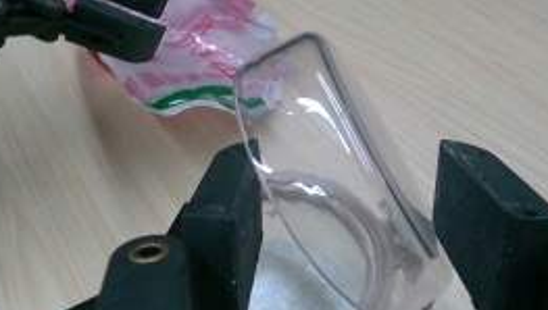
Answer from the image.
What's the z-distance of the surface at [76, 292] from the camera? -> Roughly 24.6 centimetres.
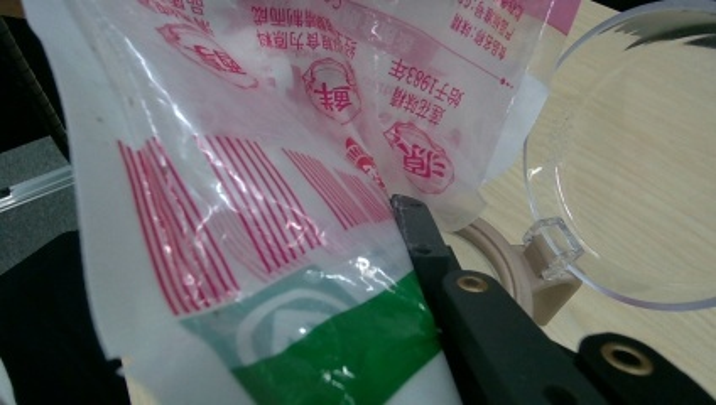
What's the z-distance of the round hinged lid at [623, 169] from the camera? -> Roughly 28.8 centimetres.
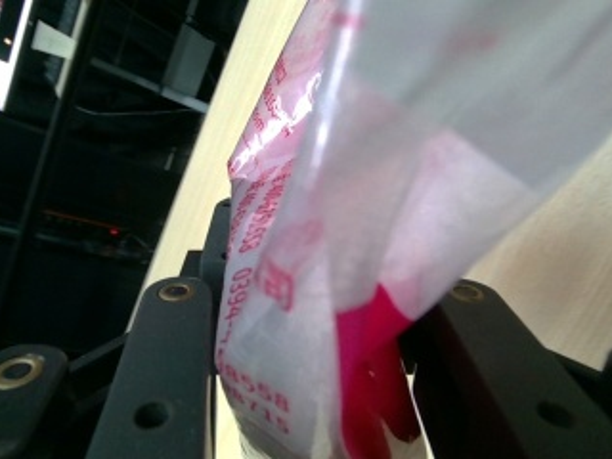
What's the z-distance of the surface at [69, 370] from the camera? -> Roughly 6.0 centimetres.
